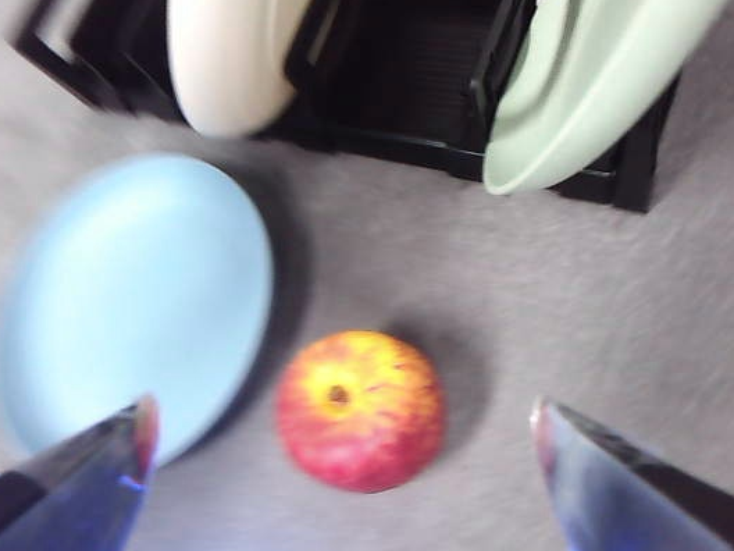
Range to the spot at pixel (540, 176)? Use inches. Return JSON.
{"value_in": 8.6}
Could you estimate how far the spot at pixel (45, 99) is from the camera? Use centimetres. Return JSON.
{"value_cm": 49.8}
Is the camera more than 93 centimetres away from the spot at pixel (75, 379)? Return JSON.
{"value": false}
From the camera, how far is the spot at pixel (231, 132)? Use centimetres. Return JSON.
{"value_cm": 31.7}
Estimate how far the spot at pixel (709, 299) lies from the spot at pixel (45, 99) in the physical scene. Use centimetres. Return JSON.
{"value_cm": 48.4}
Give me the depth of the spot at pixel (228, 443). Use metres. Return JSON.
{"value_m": 0.341}
